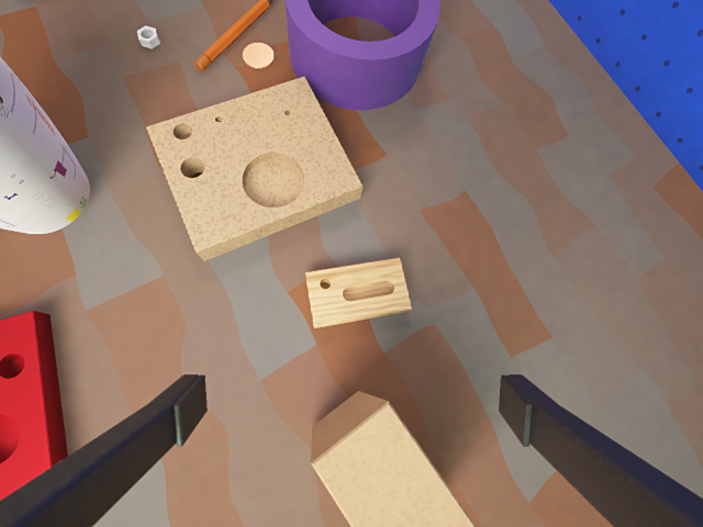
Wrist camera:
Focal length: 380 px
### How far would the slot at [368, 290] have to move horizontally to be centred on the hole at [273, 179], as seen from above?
Around 9.3 cm

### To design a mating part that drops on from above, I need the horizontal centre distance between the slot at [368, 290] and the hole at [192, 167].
Around 13.6 cm

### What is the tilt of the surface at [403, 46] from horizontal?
Around 1 deg

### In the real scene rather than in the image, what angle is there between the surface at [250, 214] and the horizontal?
Around 0 deg

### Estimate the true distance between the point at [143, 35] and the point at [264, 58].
Around 9.0 cm

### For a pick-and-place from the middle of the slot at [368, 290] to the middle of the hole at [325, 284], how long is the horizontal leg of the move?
Around 2.7 cm

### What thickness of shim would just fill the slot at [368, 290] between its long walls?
Around 0.9 cm

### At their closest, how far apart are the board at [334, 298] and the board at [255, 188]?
Around 3.6 cm

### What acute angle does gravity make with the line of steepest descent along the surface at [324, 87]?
Around 0 deg

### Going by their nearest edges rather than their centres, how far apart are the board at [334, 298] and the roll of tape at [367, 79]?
Around 12.1 cm

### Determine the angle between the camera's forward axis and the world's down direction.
Around 17 deg

